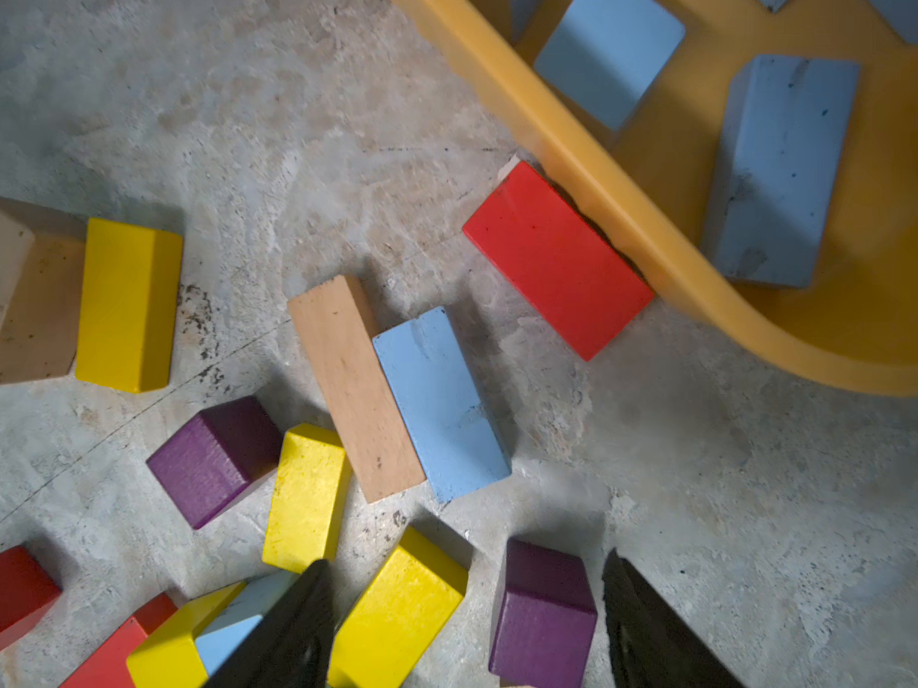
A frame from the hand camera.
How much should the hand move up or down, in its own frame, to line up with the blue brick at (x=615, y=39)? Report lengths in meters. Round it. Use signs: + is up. 0.11
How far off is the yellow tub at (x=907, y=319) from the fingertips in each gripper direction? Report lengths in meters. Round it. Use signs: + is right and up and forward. 0.10, 0.05, 0.03
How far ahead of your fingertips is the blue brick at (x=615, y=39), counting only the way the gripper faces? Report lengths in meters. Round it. 0.07
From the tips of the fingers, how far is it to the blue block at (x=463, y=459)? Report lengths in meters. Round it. 0.05
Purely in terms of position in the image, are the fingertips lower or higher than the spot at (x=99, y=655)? higher
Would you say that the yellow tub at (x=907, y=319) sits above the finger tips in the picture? yes
